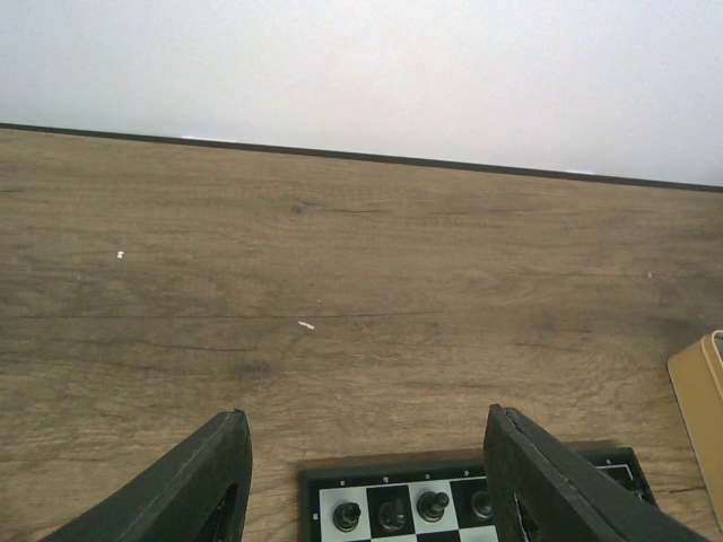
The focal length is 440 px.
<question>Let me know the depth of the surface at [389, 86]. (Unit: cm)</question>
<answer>51.6</answer>
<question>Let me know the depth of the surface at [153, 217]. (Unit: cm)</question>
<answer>43.5</answer>
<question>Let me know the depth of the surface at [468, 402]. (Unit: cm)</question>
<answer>38.5</answer>
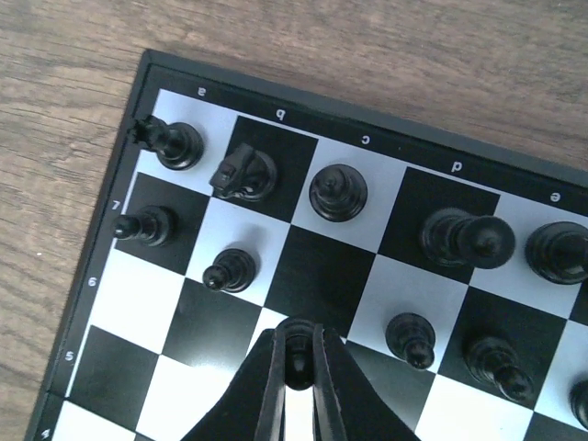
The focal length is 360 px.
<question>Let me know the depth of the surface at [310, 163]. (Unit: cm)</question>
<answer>12.7</answer>
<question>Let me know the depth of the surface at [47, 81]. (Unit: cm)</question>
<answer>16.3</answer>
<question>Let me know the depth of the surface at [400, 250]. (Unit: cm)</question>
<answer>12.2</answer>
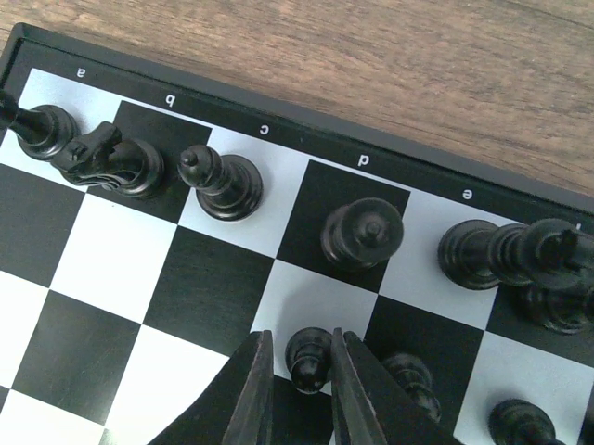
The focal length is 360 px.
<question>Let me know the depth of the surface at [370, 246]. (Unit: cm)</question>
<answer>6.8</answer>
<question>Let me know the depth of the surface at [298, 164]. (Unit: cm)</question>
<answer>10.9</answer>
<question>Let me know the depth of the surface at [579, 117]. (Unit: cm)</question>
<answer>12.2</answer>
